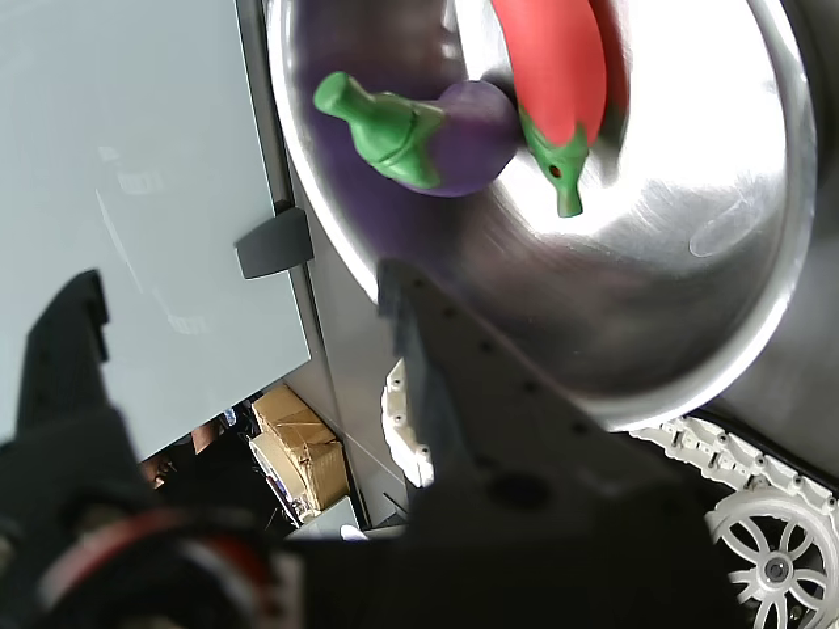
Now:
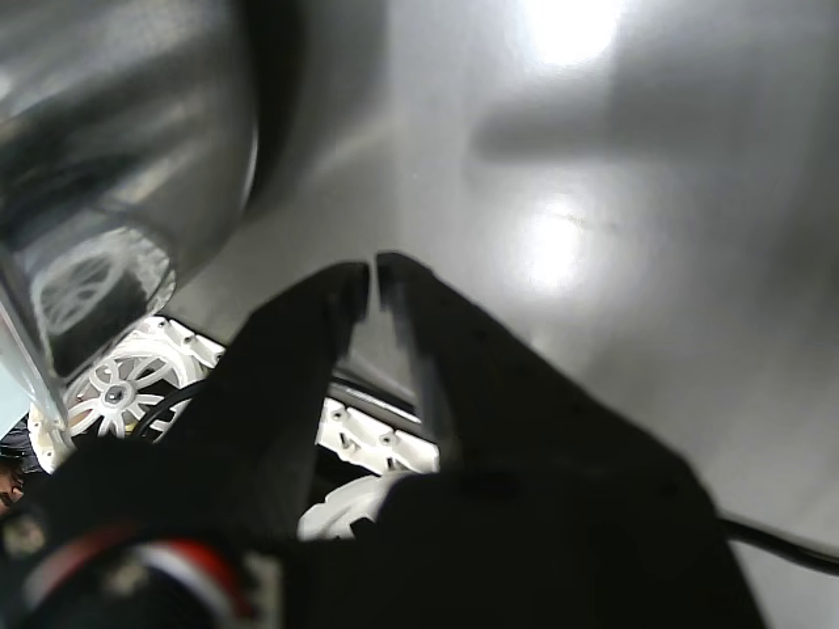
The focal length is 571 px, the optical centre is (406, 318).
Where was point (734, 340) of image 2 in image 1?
out of view
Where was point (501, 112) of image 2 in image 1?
out of view
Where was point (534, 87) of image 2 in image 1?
out of view
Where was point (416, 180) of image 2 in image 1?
out of view
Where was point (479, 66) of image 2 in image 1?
out of view
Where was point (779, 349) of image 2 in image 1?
out of view
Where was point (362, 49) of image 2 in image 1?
out of view
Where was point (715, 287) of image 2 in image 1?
out of view
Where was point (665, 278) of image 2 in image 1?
out of view
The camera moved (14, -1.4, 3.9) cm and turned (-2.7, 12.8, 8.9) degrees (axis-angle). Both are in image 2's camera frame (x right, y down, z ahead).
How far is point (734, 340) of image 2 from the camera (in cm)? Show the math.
Match in image 1: out of view, so can't triangulate
Depth by eye ~ 12.6 cm
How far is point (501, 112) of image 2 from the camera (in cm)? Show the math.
Match in image 1: out of view, so can't triangulate
Depth by eye ~ 12.6 cm
